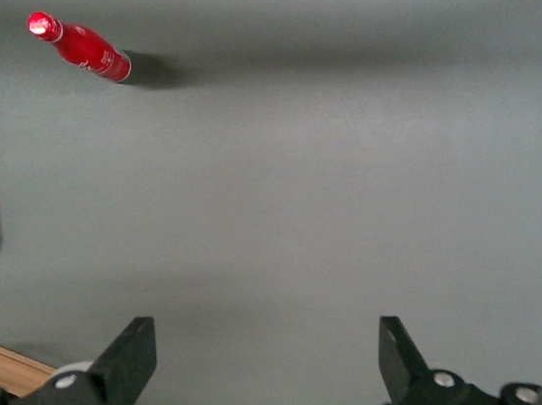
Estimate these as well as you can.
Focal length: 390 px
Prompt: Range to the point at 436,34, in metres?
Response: 0.568 metres

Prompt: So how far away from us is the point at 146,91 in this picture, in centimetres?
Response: 58.3 centimetres

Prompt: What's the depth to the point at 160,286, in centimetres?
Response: 63.1 centimetres

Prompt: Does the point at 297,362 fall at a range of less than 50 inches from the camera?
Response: yes

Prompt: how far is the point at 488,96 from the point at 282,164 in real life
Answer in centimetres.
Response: 32.9 centimetres

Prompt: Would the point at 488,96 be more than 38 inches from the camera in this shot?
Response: no

